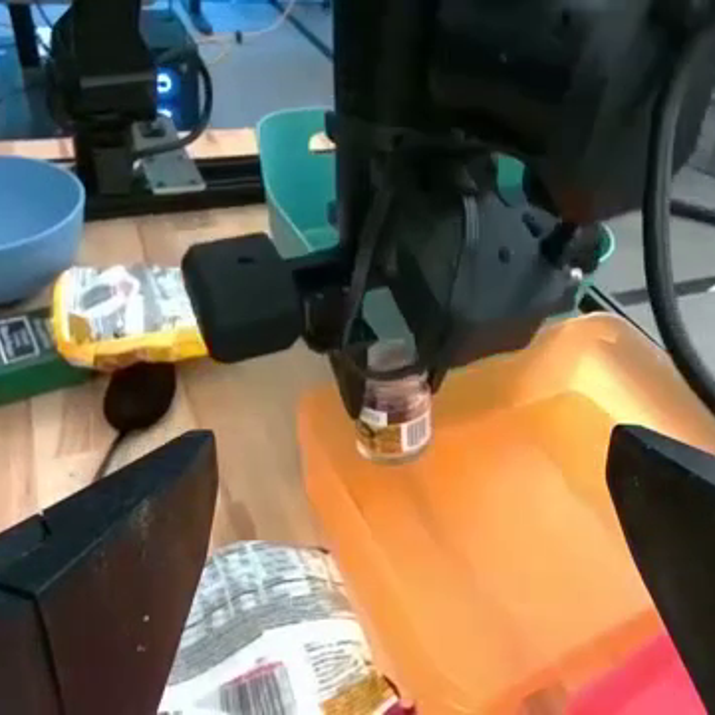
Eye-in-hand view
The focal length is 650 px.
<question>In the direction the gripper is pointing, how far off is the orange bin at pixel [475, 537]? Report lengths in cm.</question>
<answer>Counting only the direction the gripper points, the orange bin at pixel [475, 537] is ahead of the jaw tips by 22.8 cm.</answer>
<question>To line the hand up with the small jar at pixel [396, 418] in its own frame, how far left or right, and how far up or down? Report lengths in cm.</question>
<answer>In the gripper's own frame, pointing the fingers straight at the small jar at pixel [396, 418] calls for a shift of 0.3 cm to the right and 9.1 cm down.</answer>
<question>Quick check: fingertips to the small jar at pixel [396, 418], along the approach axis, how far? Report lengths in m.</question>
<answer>In the gripper's forward direction, the gap from the tips to the small jar at pixel [396, 418] measures 0.202 m.</answer>
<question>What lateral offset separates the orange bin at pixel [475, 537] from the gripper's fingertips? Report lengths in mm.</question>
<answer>For the fingers to line up with the orange bin at pixel [475, 537], the hand should shift 53 mm to the right.</answer>
